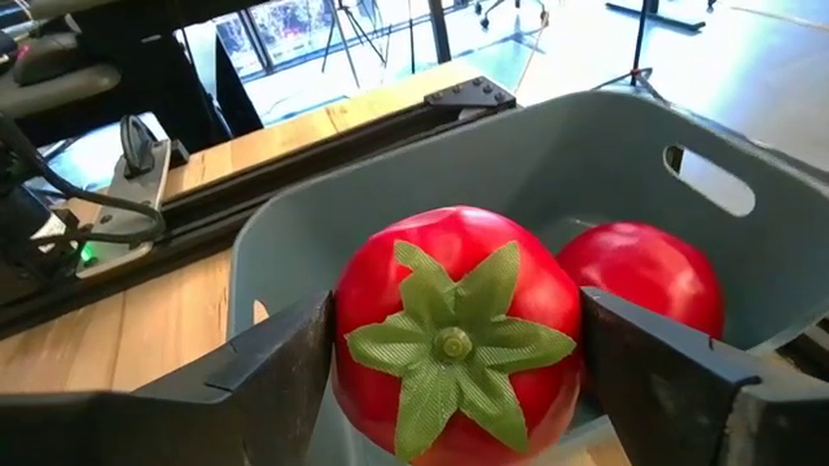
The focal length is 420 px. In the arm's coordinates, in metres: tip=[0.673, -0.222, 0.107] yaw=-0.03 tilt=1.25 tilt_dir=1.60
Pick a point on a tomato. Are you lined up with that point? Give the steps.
Tomato: at (452, 343)
Where the gripper would land if it went straight down: (462, 306)
Offset right in the image: about -0.002 m
Offset up in the image: about -0.020 m
Image right, in the arm's axes = (cos(yaw), sin(yaw)) = (cos(-0.03), sin(-0.03)) = (1.000, -0.030)
Image up, in the arm's axes = (-sin(yaw), cos(yaw)) = (0.030, 1.000)
Move = offset right * image right + offset up * image up = -0.002 * (1.000, -0.030) + (-0.020) * (0.030, 1.000) = (-0.003, -0.020) m
Target = tip + move = (0.673, -0.222) + (-0.003, -0.020) = (0.670, -0.242) m
Length of the move = sqrt((-0.003)^2 + (-0.020)^2) = 0.02022 m
Lined up (within 0.02 m)? 0.02022 >= 0.02, so no
